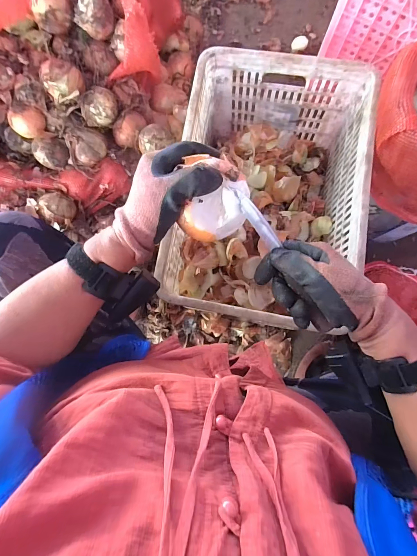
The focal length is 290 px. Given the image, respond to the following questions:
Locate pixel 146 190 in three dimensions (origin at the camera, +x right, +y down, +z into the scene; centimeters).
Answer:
(-6.3, -8.8, 29.3)

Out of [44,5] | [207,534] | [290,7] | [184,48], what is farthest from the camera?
[290,7]

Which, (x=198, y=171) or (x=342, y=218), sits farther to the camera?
(x=342, y=218)

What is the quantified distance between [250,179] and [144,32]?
0.369 meters

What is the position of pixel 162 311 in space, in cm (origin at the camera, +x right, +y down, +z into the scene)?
(-11.9, 8.8, 75.5)

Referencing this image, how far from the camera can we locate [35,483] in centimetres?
15.7

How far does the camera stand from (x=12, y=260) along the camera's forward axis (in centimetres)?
34.2

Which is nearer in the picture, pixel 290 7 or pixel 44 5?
pixel 44 5

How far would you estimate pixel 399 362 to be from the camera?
290mm

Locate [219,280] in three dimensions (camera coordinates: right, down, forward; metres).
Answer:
(0.026, 0.005, 0.669)

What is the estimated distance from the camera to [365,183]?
51.9 cm

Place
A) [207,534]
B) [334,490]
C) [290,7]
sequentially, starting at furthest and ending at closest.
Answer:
[290,7] > [334,490] > [207,534]

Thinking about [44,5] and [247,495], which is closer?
[247,495]

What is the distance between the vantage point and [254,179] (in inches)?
27.69

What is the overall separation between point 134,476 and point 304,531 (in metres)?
0.111

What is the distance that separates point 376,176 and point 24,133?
754 mm

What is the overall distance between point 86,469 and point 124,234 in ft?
0.676

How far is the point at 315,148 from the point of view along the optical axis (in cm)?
77.4

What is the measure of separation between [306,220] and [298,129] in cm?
26.6

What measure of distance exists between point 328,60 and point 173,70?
462mm

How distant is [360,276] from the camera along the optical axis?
0.293m

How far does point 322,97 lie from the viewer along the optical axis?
0.632 m

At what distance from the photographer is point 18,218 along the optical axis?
36.0cm
